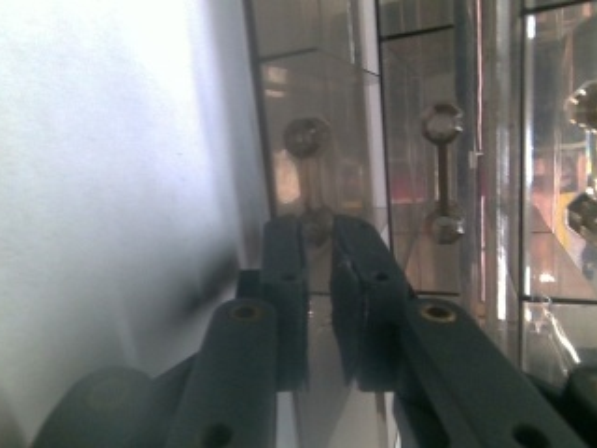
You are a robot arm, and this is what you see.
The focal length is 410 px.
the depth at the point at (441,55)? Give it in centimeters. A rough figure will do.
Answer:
10 centimeters.
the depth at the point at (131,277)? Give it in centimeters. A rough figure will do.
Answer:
8 centimeters.
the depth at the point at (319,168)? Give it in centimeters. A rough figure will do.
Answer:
11 centimeters.
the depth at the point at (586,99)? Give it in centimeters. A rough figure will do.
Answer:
9 centimeters.
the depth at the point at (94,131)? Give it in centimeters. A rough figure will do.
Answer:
7 centimeters.
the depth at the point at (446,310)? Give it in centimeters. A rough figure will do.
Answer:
7 centimeters.
